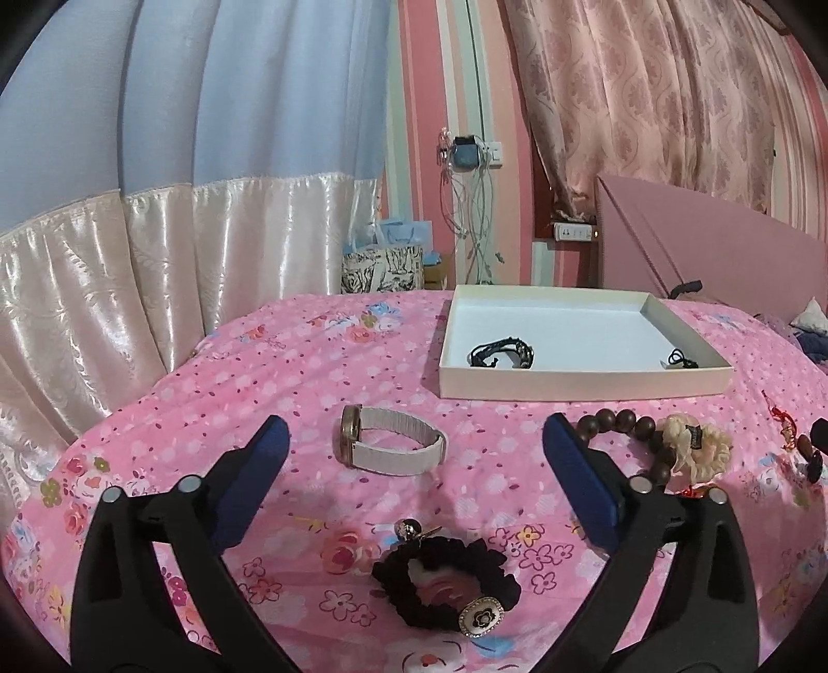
Which direction, left or right, would a camera pan that heads away from the white box at pixel (602, 344)?
Answer:
Left.
A robot computes the horizontal offset from the white-strapped watch to the black scrunchie in image pixels, with x increasing rightward. Is that offset negative or positive?
Answer:
Positive.
If the black scrunchie were pushed straight toward the white-strapped watch, which way would it move from the camera's view, left or right?
Answer:
Left.
To make the black scrunchie as far from the camera as the white-strapped watch, which way would the black scrunchie need to move, toward the camera or away from the camera?
Answer:
Away from the camera.
